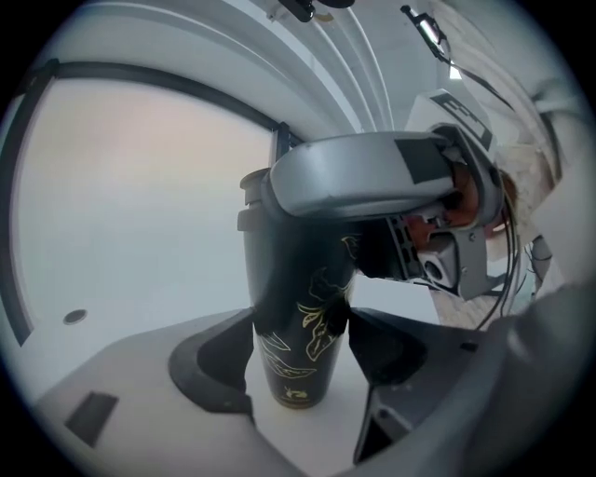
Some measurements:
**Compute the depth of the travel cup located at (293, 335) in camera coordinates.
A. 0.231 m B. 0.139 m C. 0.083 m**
C

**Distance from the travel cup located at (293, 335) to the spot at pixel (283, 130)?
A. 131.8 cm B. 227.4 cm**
A

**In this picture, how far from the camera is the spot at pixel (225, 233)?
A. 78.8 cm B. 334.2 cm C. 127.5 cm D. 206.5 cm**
A

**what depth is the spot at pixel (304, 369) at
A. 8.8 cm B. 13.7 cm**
A

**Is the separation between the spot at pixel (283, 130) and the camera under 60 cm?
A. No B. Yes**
A

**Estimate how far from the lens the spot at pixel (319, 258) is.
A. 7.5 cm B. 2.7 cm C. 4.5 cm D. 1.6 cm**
A

